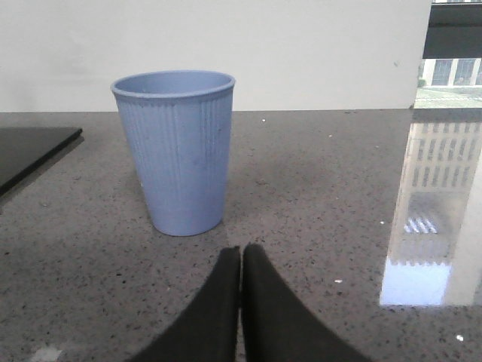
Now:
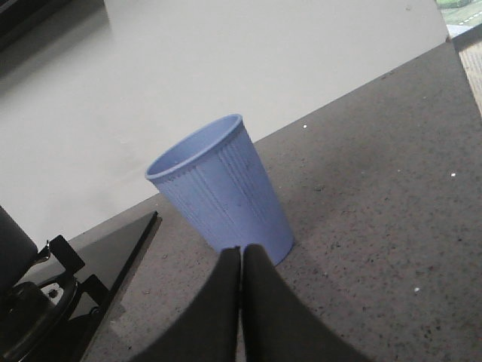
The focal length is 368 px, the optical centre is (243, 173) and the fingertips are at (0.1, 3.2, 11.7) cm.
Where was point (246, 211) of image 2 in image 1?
[198, 172]
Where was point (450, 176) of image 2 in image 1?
[379, 223]
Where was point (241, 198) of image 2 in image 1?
[199, 157]
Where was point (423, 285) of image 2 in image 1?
[329, 305]
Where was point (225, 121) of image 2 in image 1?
[216, 77]
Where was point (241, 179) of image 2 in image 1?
[209, 139]
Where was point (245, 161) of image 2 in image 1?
[220, 125]
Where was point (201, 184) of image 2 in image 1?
[170, 125]
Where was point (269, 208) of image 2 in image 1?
[217, 179]
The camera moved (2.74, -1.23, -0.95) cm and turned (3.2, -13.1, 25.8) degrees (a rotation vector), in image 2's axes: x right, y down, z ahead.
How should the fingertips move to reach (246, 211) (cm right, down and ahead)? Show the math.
Same point in image 1: (198, 172)
Lens distortion: small
With the camera's turn undone = (198, 172) rotated by (-3.2, 13.1, -25.8) degrees = (288, 193)
Shift in x = 288 − 246 = 42 px
Pixels from centre = 288 − 243 = 45 px
Depth = (focal length × move right − pixels from centre × move ahead) / shift = (368 × 2.74 − 45 × (-0.95)) / 42 = (1008.32 − (-42.75)) / 42 = 1051.07 / 42 = 25.0 cm
Right of the camera = (x − centre x) × depth / focal length = (246 − 243) × 25.0 / 368 = 0.2 cm
Down from the camera = (y − centre y) × depth / focal length = (211 − 173) × 25.0 / 368 = 2.6 cm
Offset = (right, down, depth) − fingertips = (0.2, 2.6, 25.0) − (0.1, 3.2, 11.7) = (0.1, -0.6, 13.3) cm
Between the fingers? no
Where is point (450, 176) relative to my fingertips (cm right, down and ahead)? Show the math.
Same point in image 1: (379, 223)
Lens distortion: small
With the camera's turn undone = (379, 223) rotated by (-3.2, 13.1, -25.8) degrees = (498, 158)
Shift in x = 498 − 450 = 48 px
Pixels from centre = 498 − 243 = 255 px
Depth = (focal length × move right − pixels from centre × move ahead) / shift = (368 × 2.74 − 255 × (-0.95)) / 48 = (1008.32 − (-242.25)) / 48 = 1250.57 / 48 = 26.1 cm
Right of the camera ≈ 14.6 cm
Down from the camera ≈ 0.3 cm
Offset = (right, down, depth) − fingertips = (14.6, 0.3, 26.1) − (0.1, 3.2, 11.7) = (14.5, -2.9, 14.4) cm
Between the fingers? no
